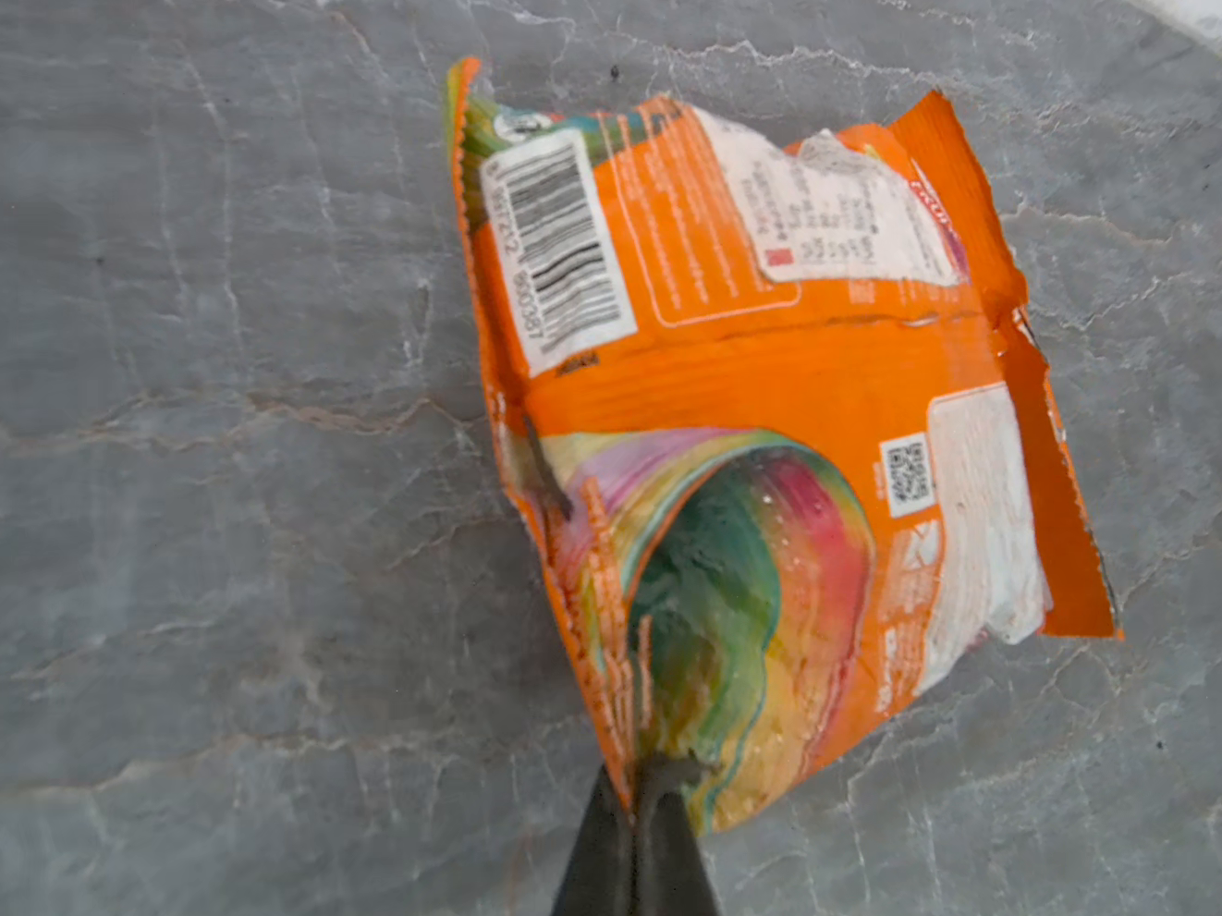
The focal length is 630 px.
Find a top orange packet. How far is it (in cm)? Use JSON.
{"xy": [779, 439], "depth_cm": 10.1}
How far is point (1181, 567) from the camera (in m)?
0.21
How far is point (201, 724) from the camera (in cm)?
10.4
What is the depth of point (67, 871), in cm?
9.5
